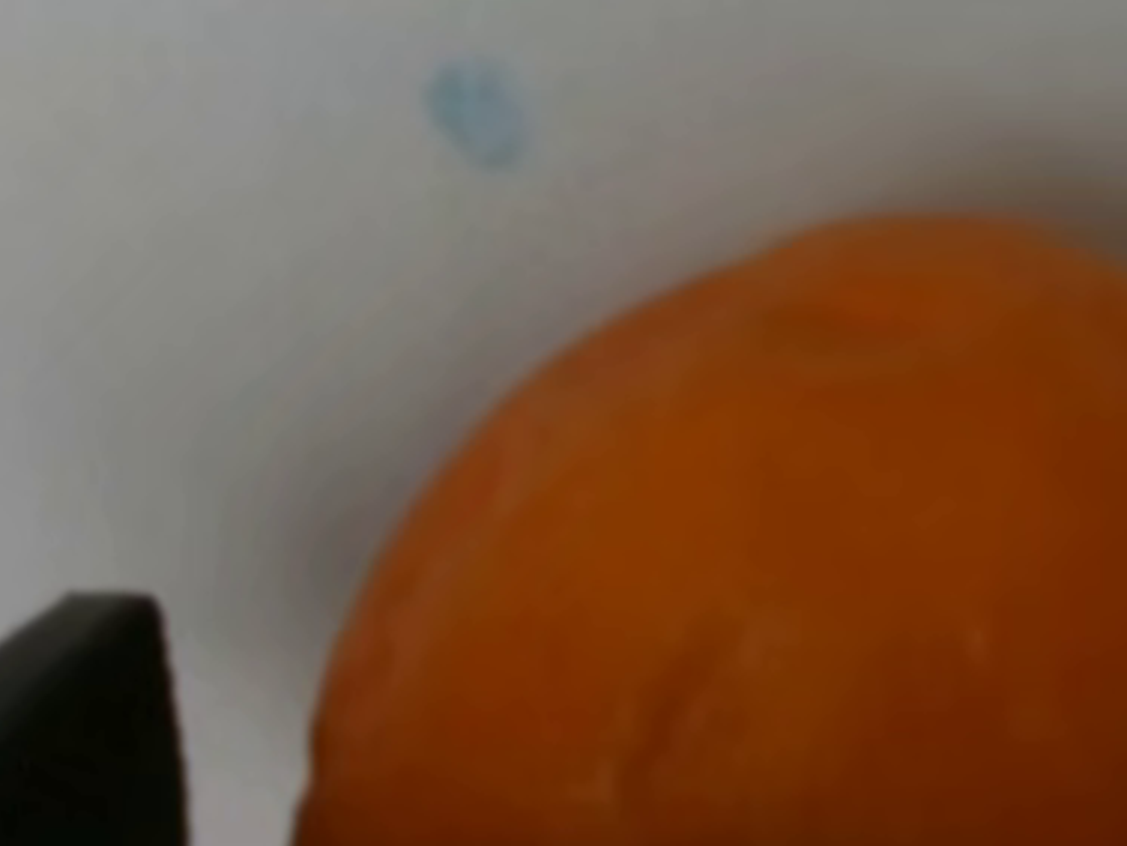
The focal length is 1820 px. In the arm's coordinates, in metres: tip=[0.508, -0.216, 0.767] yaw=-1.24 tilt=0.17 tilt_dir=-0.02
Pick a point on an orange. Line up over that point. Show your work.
Orange: at (916, 572)
Spot straight below the gripper: (837, 661)
Offset right in the image ≈ 0.001 m
Offset up in the image ≈ 0.016 m
Image right, in the arm's axes = (cos(yaw), sin(yaw)) = (cos(-1.24), sin(-1.24)) = (0.325, -0.946)
Image up, in the arm's axes = (-sin(yaw), cos(yaw)) = (0.946, 0.325)
Move = offset right · image right + offset up · image up = 0.001 · (0.325, -0.946) + 0.016 · (0.946, 0.325) = (0.015, 0.004) m
New position = tip + move = (0.508, -0.216) + (0.015, 0.004) = (0.523, -0.212) m
Distance to move = √(0.015² + 0.004²) = 0.016 m
Lined up before the move (within 0.02 m)? 0.016 < 0.02, so yes
